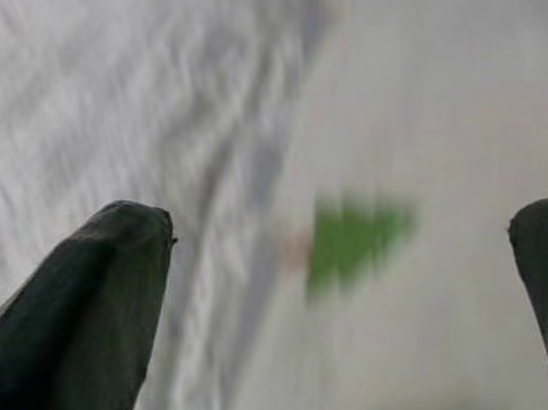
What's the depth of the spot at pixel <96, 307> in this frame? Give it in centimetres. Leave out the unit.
7.0
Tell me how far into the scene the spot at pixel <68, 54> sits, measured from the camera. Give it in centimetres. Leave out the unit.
51.3
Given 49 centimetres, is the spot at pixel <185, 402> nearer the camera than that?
yes
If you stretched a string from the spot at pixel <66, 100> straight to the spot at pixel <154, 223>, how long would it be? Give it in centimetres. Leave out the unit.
41.3
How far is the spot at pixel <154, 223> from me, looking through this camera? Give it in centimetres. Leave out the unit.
9.6
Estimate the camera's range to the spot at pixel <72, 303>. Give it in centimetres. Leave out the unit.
6.7
